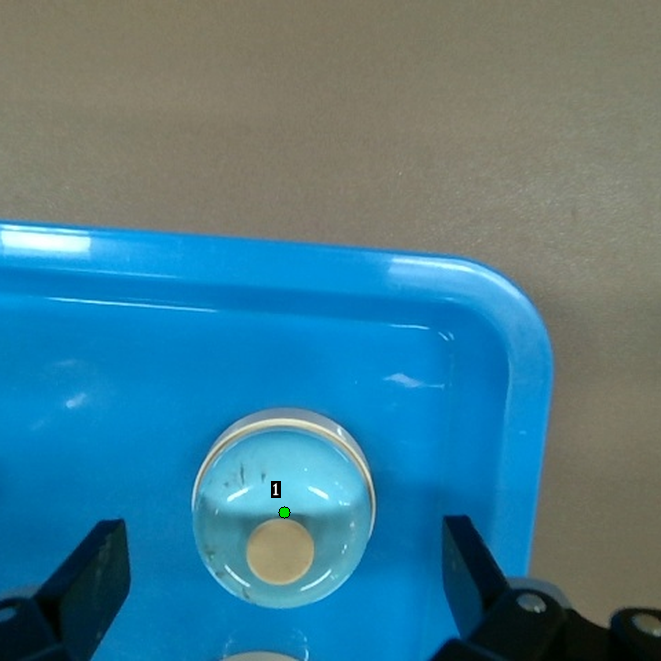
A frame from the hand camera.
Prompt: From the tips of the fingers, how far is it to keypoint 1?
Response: ~5 mm

